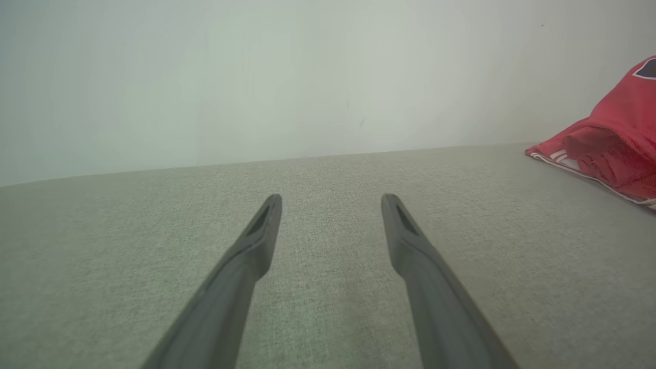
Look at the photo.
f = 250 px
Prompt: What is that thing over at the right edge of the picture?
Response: It looks like a crumpled piece of red fabric with white trim, possibly a garment.

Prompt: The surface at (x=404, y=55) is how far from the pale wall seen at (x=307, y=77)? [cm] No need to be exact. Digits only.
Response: 19

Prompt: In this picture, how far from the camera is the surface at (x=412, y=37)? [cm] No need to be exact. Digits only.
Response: 45

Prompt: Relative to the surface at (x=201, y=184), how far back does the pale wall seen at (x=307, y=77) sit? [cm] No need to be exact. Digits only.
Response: 19

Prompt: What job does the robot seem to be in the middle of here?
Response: It isn't clear from this one photo, but the open, empty gripper may be getting ready to handle the cloth lying nearby.

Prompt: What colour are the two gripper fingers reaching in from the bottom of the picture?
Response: The gripper fingers are dark grey.

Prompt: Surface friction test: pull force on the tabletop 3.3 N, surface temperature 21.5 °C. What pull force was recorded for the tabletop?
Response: The recorded pull force was 3.3 N.

